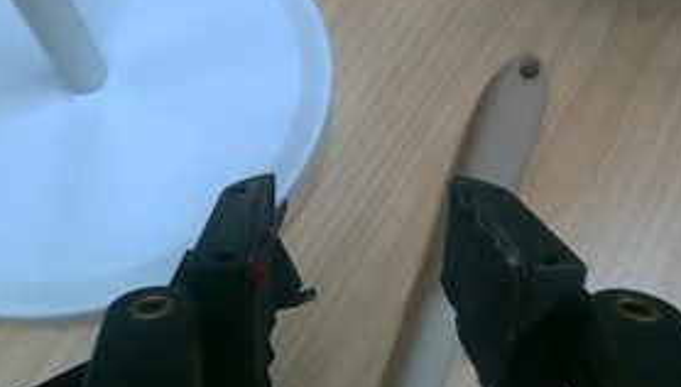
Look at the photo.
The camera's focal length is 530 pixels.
- Check whether the distance from the camera to the surface at (393, 118) is below 0.12 metres. Return a boolean.
- False
- Identify whichever of the surface at (361, 131) and the surface at (37, 226) lies farther from the camera.
- The surface at (361, 131) lies farther out.
- For this image, is the camera closer to the surface at (170, 373) or not, when compared with the surface at (650, 143)? Return a boolean.
- True
- The handle at (503, 131) or the surface at (300, 378), farther from camera?
- The handle at (503, 131) sits farther back.
- Find the depth of the surface at (388, 145).
- Estimated at 0.224 metres.
- How far apart are the handle at (503, 131) and the surface at (361, 131) in real space, point to point?
- Best guess: 0.057 metres.
- How far would I have to move to get from the surface at (393, 118) to the surface at (650, 143) in a straight line?
- About 0.107 metres apart.
